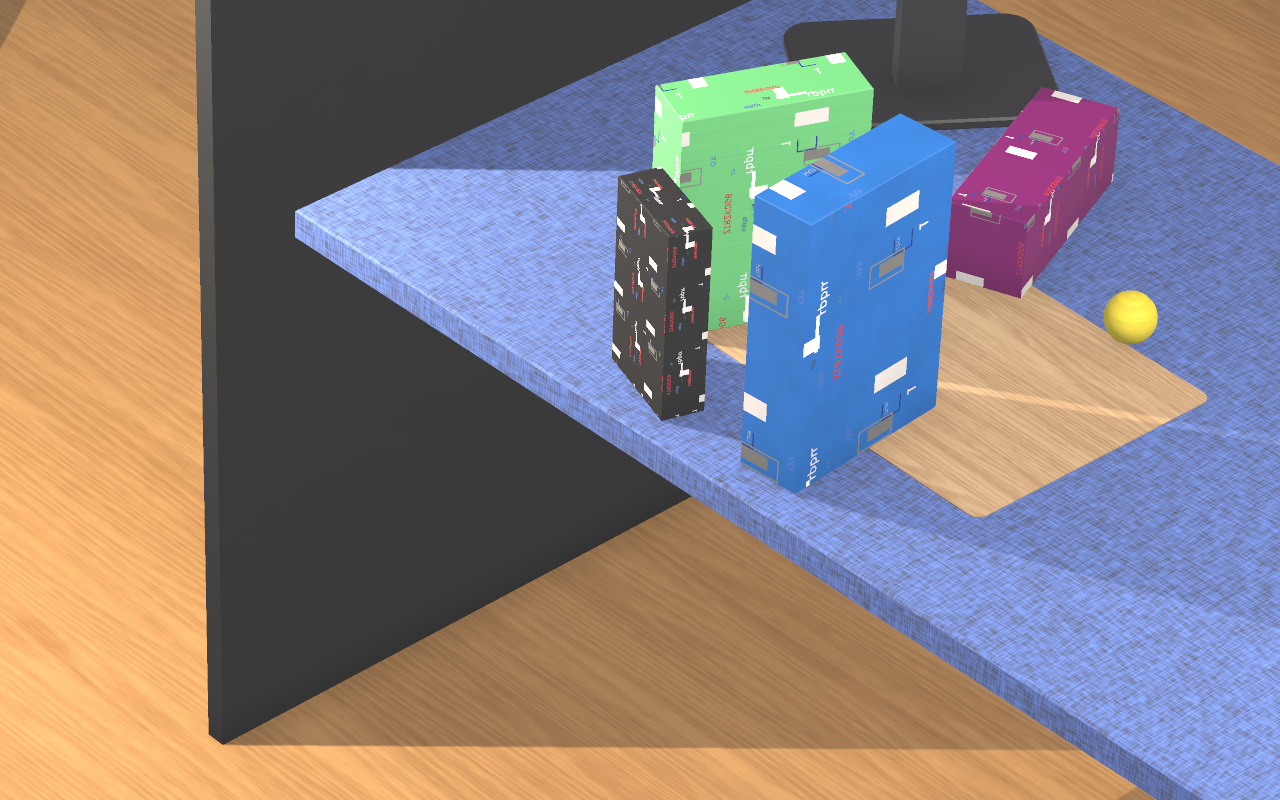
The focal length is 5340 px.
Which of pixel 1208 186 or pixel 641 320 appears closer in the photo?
pixel 641 320

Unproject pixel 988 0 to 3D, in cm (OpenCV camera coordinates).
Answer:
(38.1, -43.7, 583.9)

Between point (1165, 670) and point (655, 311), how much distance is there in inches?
19.48

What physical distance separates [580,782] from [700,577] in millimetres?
324

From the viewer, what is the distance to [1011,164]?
4.296 metres

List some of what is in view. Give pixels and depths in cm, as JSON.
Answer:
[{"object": "ball", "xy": [1130, 317], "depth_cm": 419.1}, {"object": "box", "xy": [661, 293], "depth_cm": 405.5}]

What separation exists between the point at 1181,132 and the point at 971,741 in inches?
24.75

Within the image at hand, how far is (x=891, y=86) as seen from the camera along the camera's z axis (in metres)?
4.508

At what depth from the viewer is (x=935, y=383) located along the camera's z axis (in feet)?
13.535

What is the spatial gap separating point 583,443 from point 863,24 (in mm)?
544

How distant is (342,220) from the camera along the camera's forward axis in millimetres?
4331

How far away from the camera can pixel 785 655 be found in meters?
4.873

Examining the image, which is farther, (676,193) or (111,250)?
(111,250)

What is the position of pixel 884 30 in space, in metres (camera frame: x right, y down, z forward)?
(0.210, -0.317, 4.582)

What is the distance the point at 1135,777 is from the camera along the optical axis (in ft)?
12.498

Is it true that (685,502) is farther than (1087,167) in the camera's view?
Yes

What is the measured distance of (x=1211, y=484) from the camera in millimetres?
4070

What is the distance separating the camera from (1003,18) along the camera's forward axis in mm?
4605
